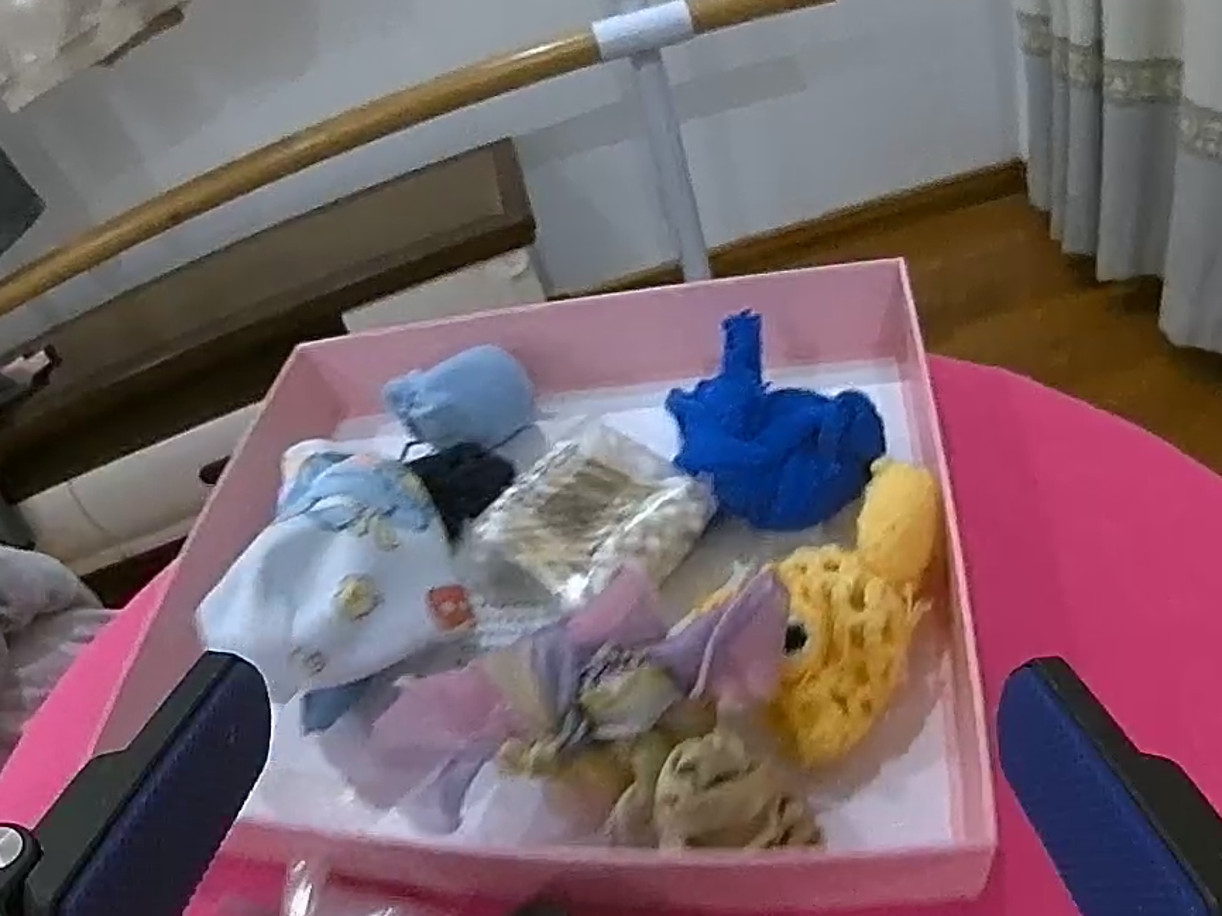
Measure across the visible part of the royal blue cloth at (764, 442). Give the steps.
True size ≈ 5.2 cm
Edge pixels: (717, 507), (805, 388)
Size in the image = √((805 − 717)² + (507 − 388)²) = 148 px
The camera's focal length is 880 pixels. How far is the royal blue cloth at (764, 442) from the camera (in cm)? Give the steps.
Distance = focal length × true size ÷ size in the image = 880 × 5.2 ÷ 148 = 30.9 cm
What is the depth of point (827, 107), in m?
1.58
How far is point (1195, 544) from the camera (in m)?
0.26
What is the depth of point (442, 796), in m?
0.23
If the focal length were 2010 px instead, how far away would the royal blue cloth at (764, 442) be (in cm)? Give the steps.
Distance = focal length × true size ÷ size in the image = 2010 × 5.2 ÷ 148 = 70.6 cm
